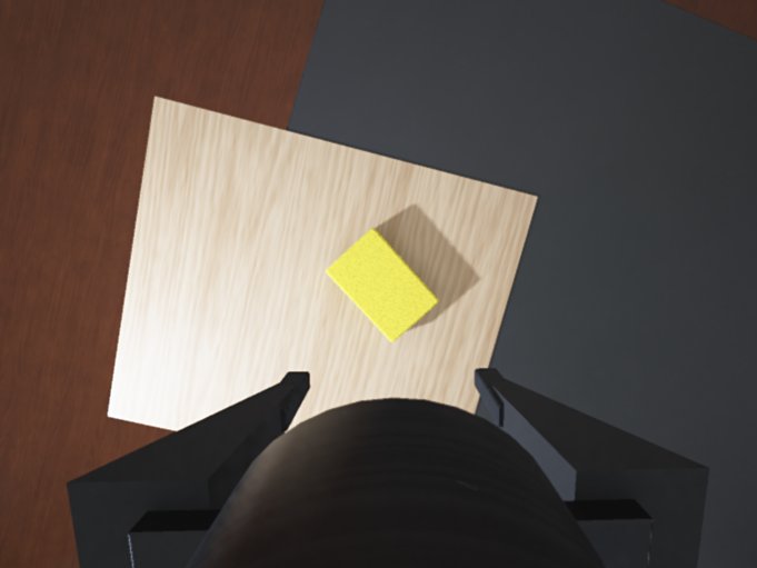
- Do I correct left or right to get aligned with pixel <367, 68>? Tell me briefly.
- Going by the photo, left.
- which closer to fingertip, pixel <183, 282> or the sponge
Answer in a sentence.
- The sponge is closer.
- Where does pixel <327, 305> sit laterally compared with the fingertips? In cm, please. Tell me briefly.
- 7.3 cm left, roughly.
- What's the z-distance of pixel <367, 68> from the camera? In cm, please. Tell me briefly.
- Close to 41.0 cm.
